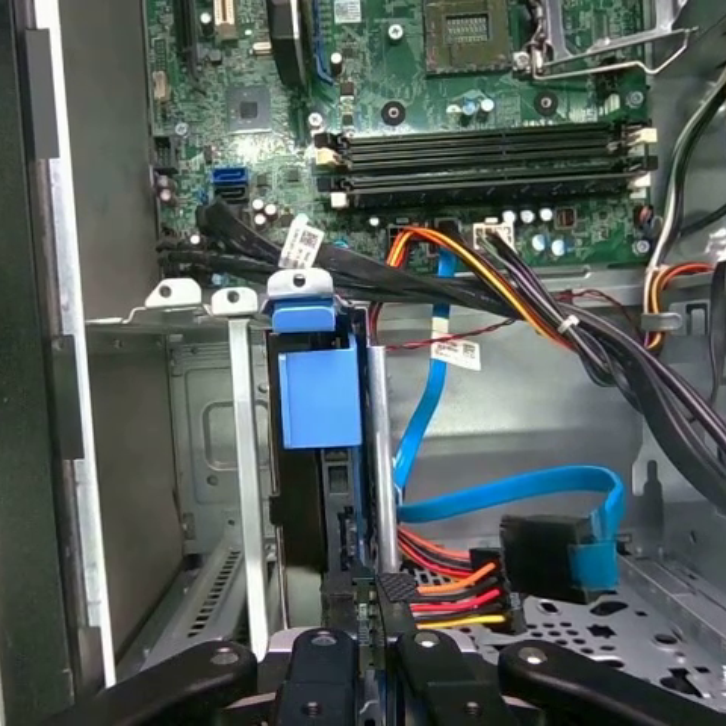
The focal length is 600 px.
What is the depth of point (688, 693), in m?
0.19
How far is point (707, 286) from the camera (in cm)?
25.0
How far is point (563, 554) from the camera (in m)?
0.16
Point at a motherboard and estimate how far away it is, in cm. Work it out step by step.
Location: (368, 117)
Endpoints: (153, 133), (645, 133)
Span in the image = 645 - 153 = 492 px
Actual span ≈ 23.6 cm
Distance = focal length · actual span / span in the image = 600 · 23.6 / 492 = 28.8 cm
